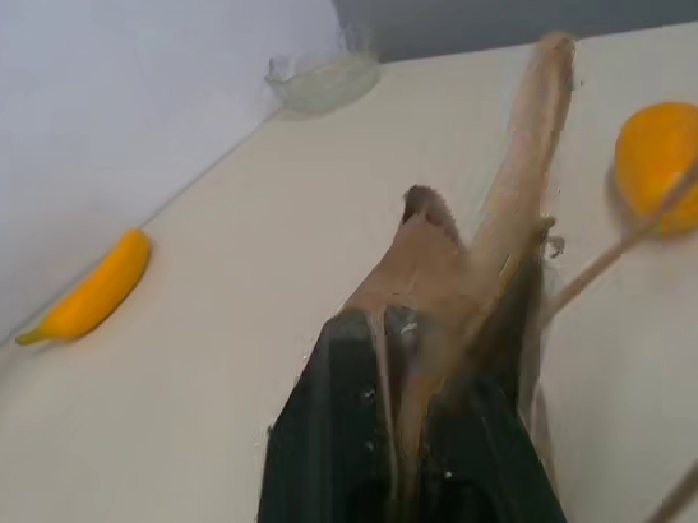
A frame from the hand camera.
Operator: Need the closer of the point at (130,255) and the point at (608,204) to the camera.
Robot: The point at (608,204)
Operator: Is the point at (120,271) nearer than 40cm to the camera or not?
Robot: Nope
Operator: Is it more than 40cm from the camera to the point at (266,125)?
Robot: Yep
Operator: What's the camera depth reading for the point at (15,462) (cm)?
Robot: 39cm
Operator: Depth of the point at (7,361) from the viewer (cm)?
Robot: 51cm
Operator: the depth at the point at (162,230) (cm)?
Robot: 62cm
Operator: What is the direct line distance between the point at (266,125) and the point at (120,271) (cm)?
Robot: 35cm
